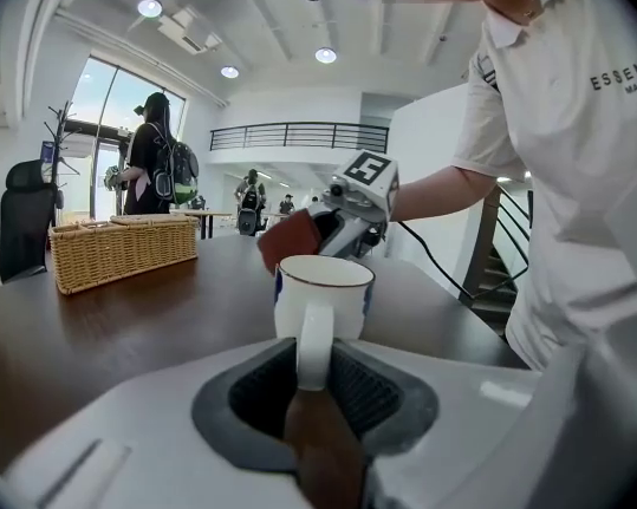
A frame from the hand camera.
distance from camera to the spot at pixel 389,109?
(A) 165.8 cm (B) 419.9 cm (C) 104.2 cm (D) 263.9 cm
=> B
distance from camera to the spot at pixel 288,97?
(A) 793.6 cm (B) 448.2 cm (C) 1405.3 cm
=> B
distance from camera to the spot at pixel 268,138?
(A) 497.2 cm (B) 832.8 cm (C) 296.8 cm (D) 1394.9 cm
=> A
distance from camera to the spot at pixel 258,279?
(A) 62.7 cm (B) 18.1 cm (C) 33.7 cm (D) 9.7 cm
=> C
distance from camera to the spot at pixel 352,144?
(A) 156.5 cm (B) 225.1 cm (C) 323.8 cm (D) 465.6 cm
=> D
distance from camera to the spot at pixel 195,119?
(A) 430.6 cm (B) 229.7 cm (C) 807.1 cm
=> A
